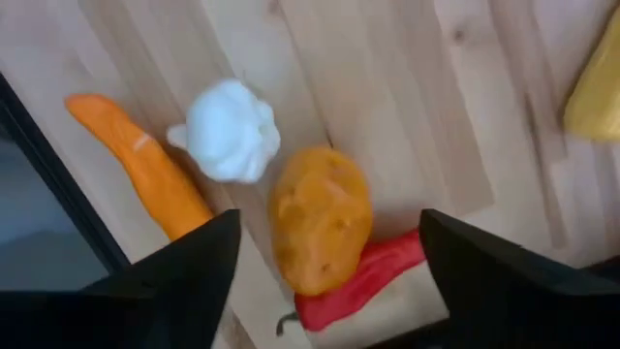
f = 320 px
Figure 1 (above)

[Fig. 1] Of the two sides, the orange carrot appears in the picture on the left.
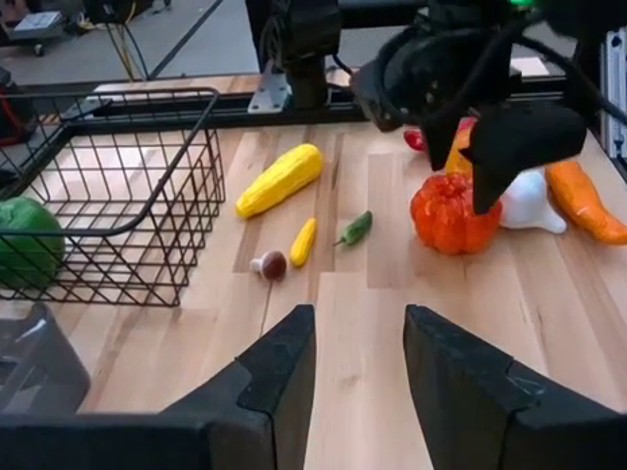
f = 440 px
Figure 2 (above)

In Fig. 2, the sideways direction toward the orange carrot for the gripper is right.
